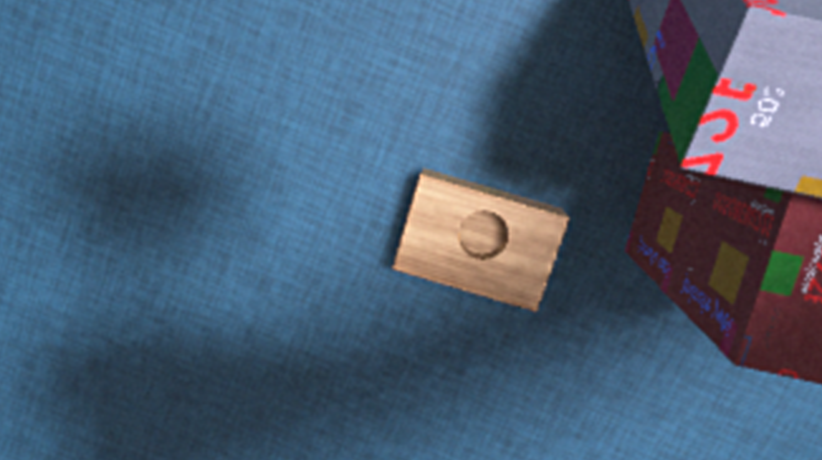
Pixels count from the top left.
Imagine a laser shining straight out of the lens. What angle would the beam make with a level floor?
79°
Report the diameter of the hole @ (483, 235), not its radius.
0.9 in
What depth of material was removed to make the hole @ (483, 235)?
0.5 in
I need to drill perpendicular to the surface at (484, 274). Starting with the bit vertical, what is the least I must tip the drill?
1°
